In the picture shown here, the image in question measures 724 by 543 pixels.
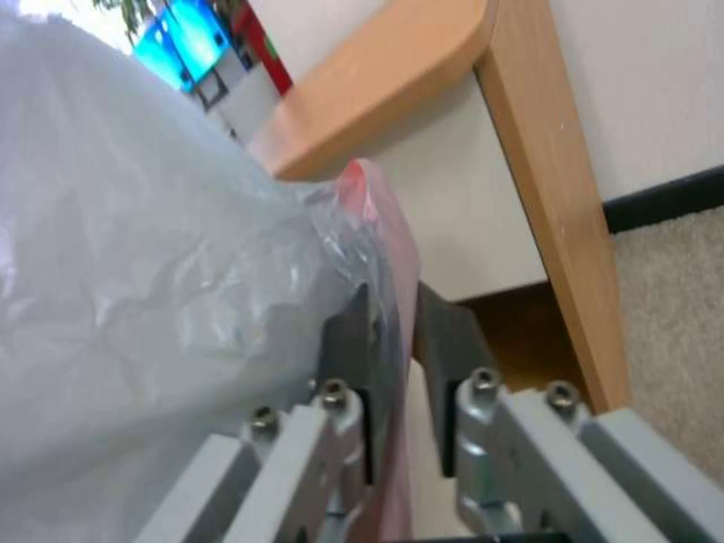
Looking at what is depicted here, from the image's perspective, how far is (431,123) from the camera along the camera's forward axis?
26.4 cm

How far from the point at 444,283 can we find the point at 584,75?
1.250 ft

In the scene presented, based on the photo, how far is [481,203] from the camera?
0.290 m

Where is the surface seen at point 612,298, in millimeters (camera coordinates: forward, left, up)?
(493, -337, -24)

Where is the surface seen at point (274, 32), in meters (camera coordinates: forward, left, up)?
(0.658, 0.157, 0.327)

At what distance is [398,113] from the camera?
0.835ft

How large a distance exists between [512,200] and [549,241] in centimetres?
3.9

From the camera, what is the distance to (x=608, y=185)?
2.010 feet

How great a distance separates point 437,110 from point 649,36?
17.26 inches

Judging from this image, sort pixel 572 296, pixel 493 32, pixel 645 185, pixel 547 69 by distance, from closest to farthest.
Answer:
pixel 493 32, pixel 572 296, pixel 547 69, pixel 645 185

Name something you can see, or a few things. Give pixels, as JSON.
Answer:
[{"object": "garbage bag", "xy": [385, 249]}]

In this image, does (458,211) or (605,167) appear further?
(605,167)

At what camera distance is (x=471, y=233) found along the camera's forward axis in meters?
0.311

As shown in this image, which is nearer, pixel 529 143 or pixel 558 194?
pixel 529 143

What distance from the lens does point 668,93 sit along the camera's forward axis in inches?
20.47

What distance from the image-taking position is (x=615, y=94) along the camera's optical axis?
54.1cm

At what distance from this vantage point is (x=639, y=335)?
20.34 inches

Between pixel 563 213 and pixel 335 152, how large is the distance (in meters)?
0.204
